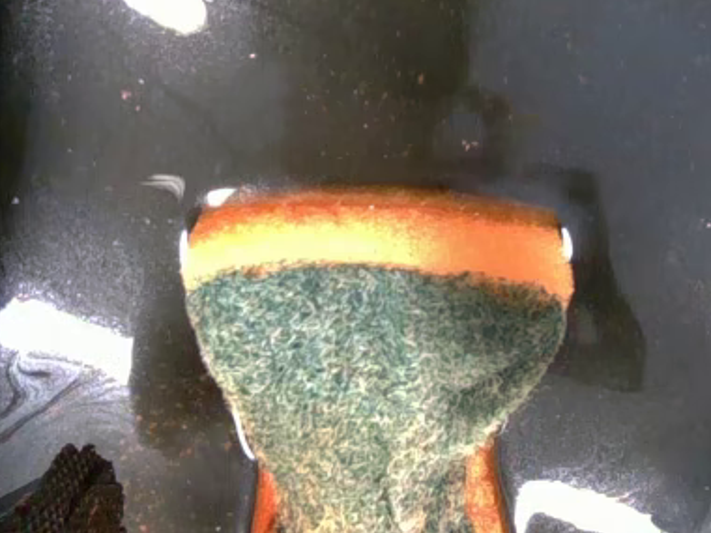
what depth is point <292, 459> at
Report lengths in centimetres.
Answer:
9.1 centimetres
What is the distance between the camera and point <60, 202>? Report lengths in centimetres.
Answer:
10.4 centimetres
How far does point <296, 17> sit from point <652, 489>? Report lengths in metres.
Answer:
0.114 metres
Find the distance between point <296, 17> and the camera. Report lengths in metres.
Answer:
0.093 metres
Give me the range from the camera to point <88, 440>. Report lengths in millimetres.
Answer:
120 millimetres
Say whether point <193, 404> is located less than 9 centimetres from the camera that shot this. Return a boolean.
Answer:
False
